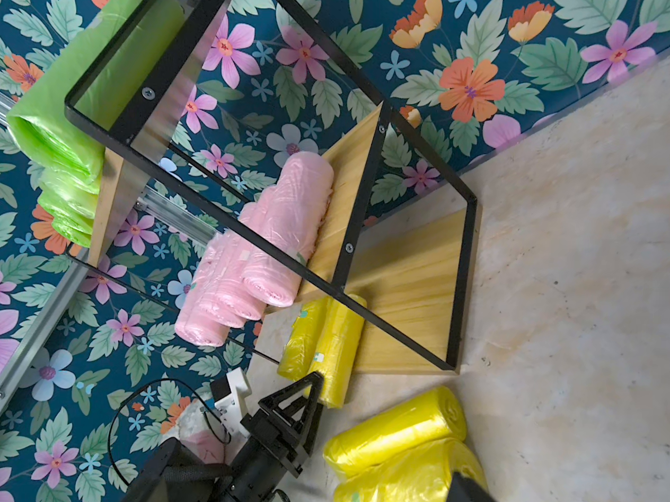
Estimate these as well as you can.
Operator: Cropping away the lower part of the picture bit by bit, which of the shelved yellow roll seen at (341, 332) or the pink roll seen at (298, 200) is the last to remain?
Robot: The pink roll
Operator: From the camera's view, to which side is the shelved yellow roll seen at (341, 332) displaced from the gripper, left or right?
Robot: Right
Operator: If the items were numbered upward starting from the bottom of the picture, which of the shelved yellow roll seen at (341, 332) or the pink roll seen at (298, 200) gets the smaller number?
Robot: The shelved yellow roll
